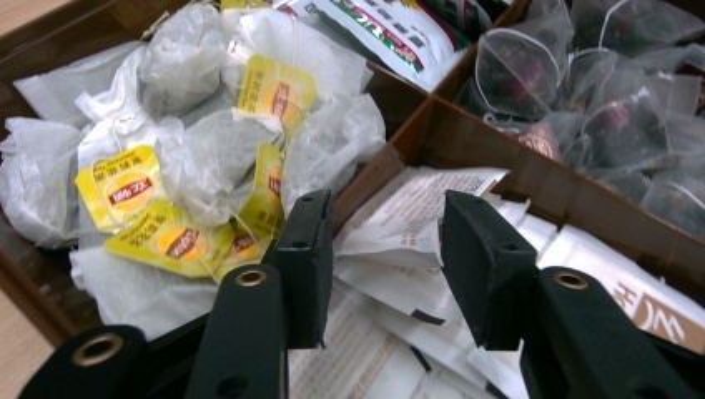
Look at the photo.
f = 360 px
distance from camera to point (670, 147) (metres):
0.130
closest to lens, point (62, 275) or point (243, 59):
point (62, 275)
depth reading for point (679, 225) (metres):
0.124
